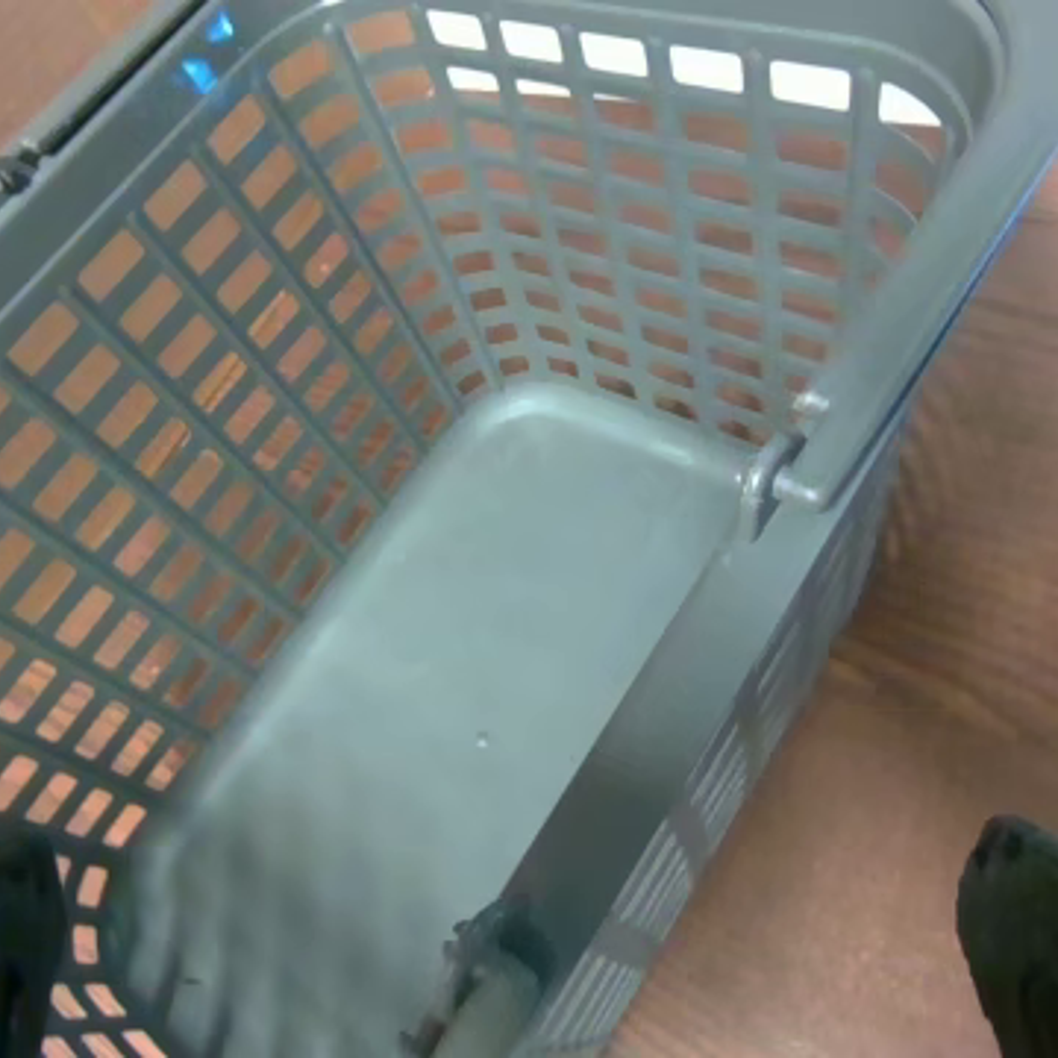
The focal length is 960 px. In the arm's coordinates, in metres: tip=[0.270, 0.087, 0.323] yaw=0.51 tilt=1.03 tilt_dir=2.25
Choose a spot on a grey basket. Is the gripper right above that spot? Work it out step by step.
Grey basket: pixel (280, 553)
Spot straight below the gripper: (612, 954)
Gap right in the picture ~ -0.190 m
Gap up in the picture ~ 0.213 m
Picture right, in the arm's axes = (cos(yaw), sin(yaw)) = (cos(0.51), sin(0.51)) = (0.873, 0.488)
Picture up, in the arm's axes = (-sin(yaw), cos(yaw)) = (-0.488, 0.873)
Move = gap right * picture right + gap up * picture up = -0.190 * (0.873, 0.488) + 0.213 * (-0.488, 0.873) = (-0.270, 0.093) m
Target = tip + move = (0.270, 0.087) + (-0.270, 0.093) = (0.000, 0.180) m
Length of the move = sqrt((-0.270)**2 + 0.093**2) = 0.286 m
Lined up (within 0.02 m)? 0.286 >= 0.02, so no
